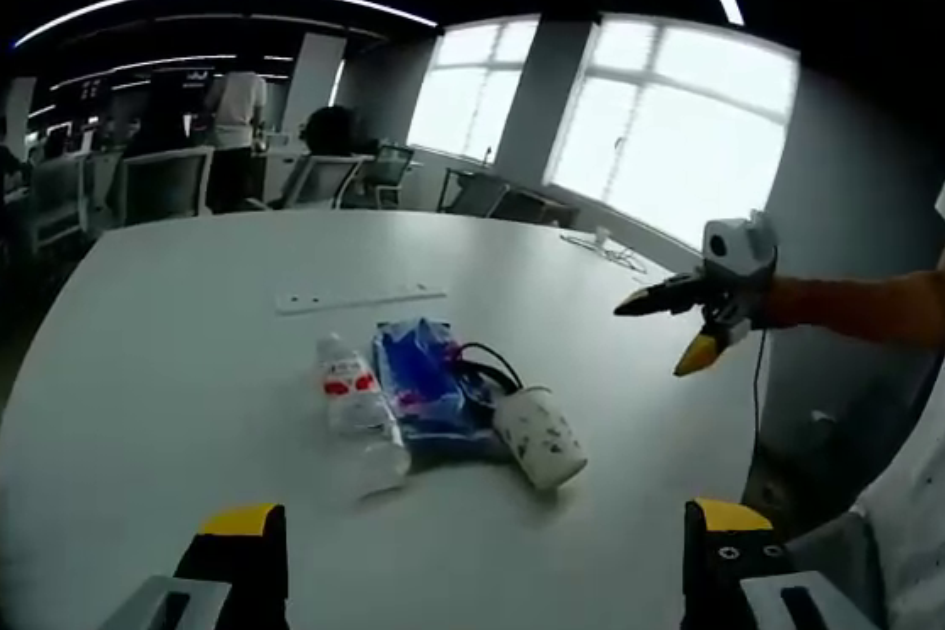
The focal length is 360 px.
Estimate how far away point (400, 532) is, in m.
0.243
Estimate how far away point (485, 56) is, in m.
2.961
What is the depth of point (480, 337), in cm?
53.4
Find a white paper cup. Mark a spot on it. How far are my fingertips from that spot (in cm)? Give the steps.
Where the fingertips would meet: pixel (477, 489), depth ≈ 12.4 cm
White paper cup: pixel (534, 429), depth ≈ 30.8 cm
Forward = object depth - fingertip depth = 30.8 - 12.4 = 18.4 cm
Right of the fingertips ≈ 4.6 cm
Down from the fingertips ≈ 1.8 cm
Straight-line distance = √(forward² + right² + down²) = √(18.4² + 4.6² + 1.8²) = 19.1 cm
